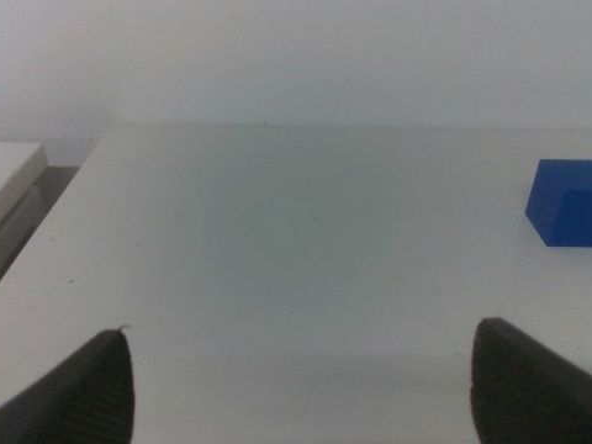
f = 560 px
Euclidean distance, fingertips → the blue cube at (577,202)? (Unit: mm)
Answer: 357 mm
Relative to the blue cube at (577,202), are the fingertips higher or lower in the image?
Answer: lower
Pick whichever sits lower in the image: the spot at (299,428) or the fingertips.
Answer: the spot at (299,428)
